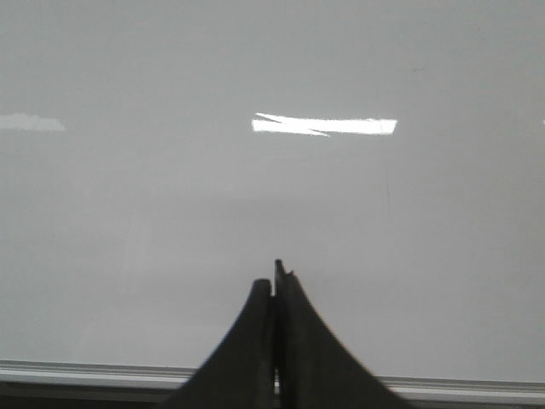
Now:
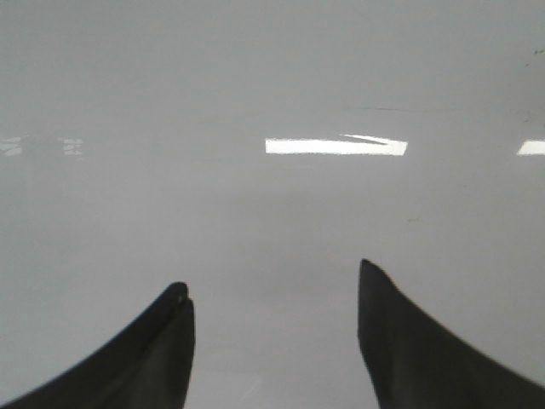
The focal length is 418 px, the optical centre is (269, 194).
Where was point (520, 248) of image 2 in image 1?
[542, 100]
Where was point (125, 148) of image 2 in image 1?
out of view
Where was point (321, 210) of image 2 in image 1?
[312, 60]
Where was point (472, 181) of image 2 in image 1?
[488, 21]
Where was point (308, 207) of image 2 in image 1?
[297, 57]
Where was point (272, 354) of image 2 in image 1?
[254, 234]
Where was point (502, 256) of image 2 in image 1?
[521, 110]
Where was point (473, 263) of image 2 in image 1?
[488, 120]
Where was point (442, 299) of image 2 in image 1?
[450, 163]
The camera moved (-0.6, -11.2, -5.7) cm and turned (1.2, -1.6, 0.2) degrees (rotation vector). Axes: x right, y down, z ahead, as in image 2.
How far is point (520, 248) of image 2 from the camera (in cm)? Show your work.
Match in image 1: (542, 100)
Lens distortion: small
Without the rotation = (542, 100) rotated by (-1.2, 1.6, -0.2) degrees = (557, 106)
Parallax in y = 106 − 248 = -142 px
Pixels from centre = 106 − 194 = -88 px
Depth = (focal length × move down − pixels from centre × move ahead) ÷ parallax = (418 × (-11.2) − (-88) × (-5.7)) ÷ (-142) = (-4681.6 − 501.6) ÷ (-142) = -5183.2 ÷ (-142) = 36.5 cm
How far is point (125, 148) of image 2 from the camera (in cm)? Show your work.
Match in image 1: out of view, so can't triangulate
Depth ≈ 39.8 cm
